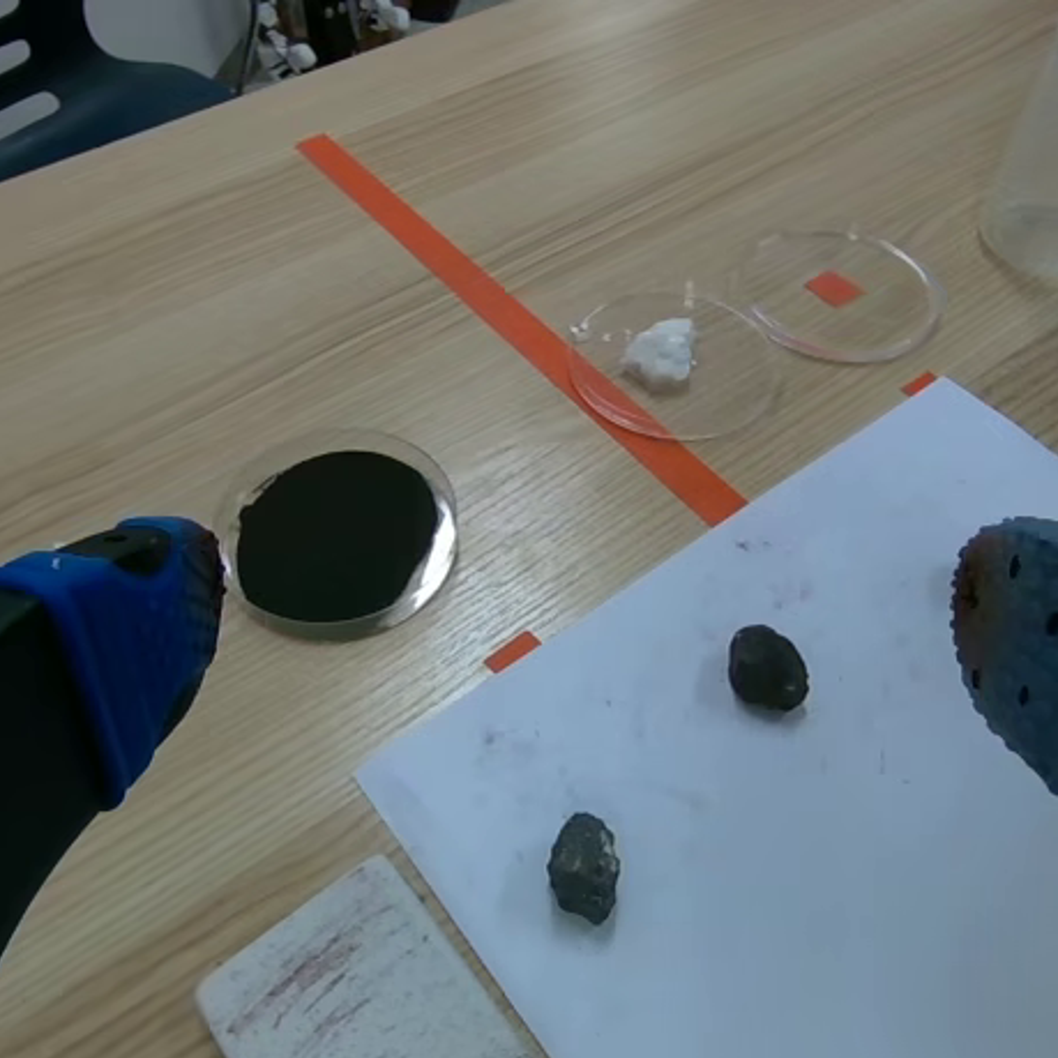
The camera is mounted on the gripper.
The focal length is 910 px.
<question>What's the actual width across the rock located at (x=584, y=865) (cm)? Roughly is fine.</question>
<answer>2 centimeters</answer>
